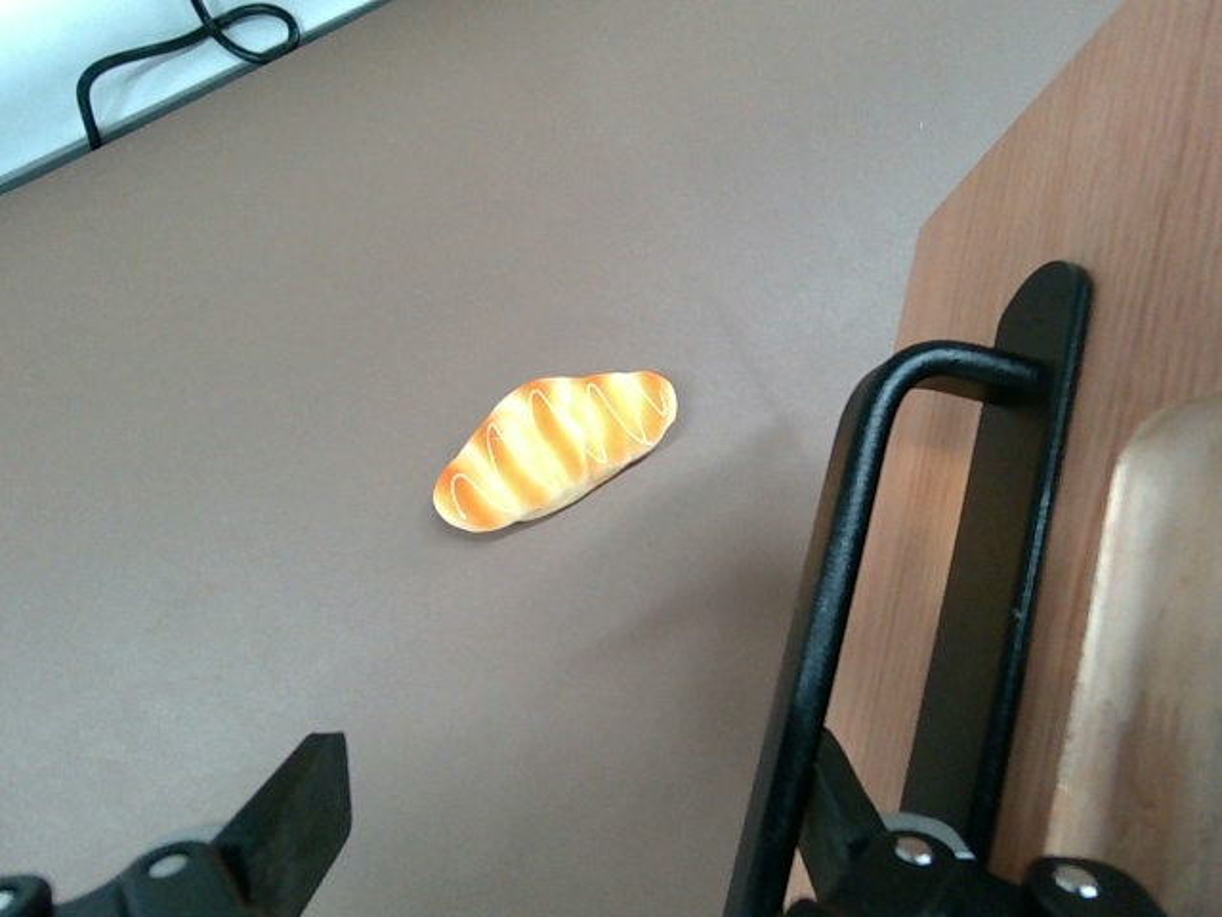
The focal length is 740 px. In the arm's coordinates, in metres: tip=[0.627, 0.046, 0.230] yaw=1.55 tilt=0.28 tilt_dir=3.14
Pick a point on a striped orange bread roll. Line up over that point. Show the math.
Striped orange bread roll: at (554, 449)
Where the gripper would land: (594, 618)
Offset right in the image ~ -0.019 m
Offset up in the image ~ 0.085 m
Image right, in the arm's axes = (cos(yaw), sin(yaw)) = (cos(1.55), sin(1.55)) = (0.021, 1.000)
Image up, in the arm's axes = (-sin(yaw), cos(yaw)) = (-1.000, 0.021)
Move = offset right * image right + offset up * image up = -0.019 * (0.021, 1.000) + 0.085 * (-1.000, 0.021) = (-0.085, -0.017) m
New position = tip + move = (0.627, 0.046) + (-0.085, -0.017) = (0.542, 0.029) m
Distance to move = sqrt((-0.085)**2 + (-0.017)**2) = 0.087 m
Lined up before moving (within 0.02 m)? 0.087 >= 0.02, so no
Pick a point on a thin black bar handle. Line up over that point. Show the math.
Thin black bar handle: at (825, 593)
Where the gripper would land: (594, 618)
Offset right in the image ~ 0.049 m
Offset up in the image ~ 0.026 m
Image right, in the arm's axes = (cos(yaw), sin(yaw)) = (cos(1.55), sin(1.55)) = (0.021, 1.000)
Image up, in the arm's axes = (-sin(yaw), cos(yaw)) = (-1.000, 0.021)
Move = offset right * image right + offset up * image up = 0.049 * (0.021, 1.000) + 0.026 * (-1.000, 0.021) = (-0.025, 0.050) m
New position = tip + move = (0.627, 0.046) + (-0.025, 0.050) = (0.602, 0.096) m
Distance to move = sqrt((-0.025)**2 + 0.050**2) = 0.056 m
Lined up before moving (within 0.02 m)? 0.056 >= 0.02, so no
